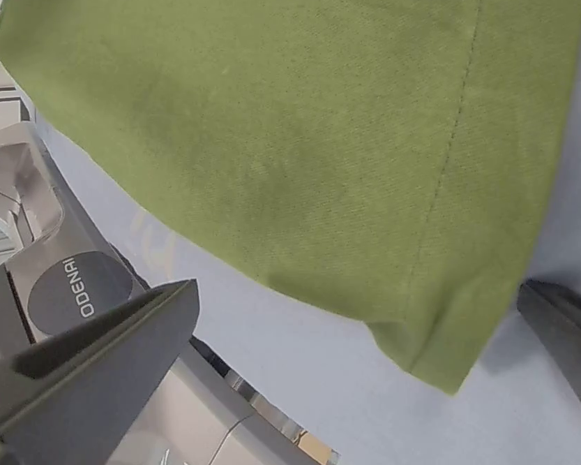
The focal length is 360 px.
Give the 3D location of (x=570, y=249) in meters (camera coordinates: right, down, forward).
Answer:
(0.061, 0.008, 0.068)

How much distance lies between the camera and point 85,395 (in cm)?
6.3

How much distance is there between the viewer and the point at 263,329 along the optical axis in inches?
5.63

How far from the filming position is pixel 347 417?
13.1 centimetres

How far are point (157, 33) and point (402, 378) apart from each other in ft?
0.508

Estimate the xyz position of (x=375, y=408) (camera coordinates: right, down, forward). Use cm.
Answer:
(2.6, 6.0, 12.0)

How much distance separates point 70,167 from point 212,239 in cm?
22.6

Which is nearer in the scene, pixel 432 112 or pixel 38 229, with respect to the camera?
pixel 432 112

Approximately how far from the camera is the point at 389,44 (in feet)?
0.242

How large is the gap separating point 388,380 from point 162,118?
4.62 inches

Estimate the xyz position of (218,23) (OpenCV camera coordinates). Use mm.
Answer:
(-27, -68, 109)

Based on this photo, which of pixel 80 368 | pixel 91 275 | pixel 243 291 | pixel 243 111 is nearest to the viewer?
pixel 80 368

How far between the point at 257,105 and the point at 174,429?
17.7 centimetres

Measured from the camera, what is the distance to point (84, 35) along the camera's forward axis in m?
0.172

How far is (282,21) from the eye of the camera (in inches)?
3.66

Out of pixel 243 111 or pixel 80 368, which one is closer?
pixel 80 368

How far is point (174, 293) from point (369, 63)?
2.98 inches

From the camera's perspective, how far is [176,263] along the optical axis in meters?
0.172

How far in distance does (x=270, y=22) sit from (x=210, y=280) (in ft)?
0.344

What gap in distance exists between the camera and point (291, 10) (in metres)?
0.090

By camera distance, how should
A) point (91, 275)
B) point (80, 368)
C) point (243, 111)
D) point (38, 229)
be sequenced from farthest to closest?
point (38, 229) > point (91, 275) > point (243, 111) > point (80, 368)

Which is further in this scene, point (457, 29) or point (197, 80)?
point (197, 80)

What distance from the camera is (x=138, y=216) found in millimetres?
187
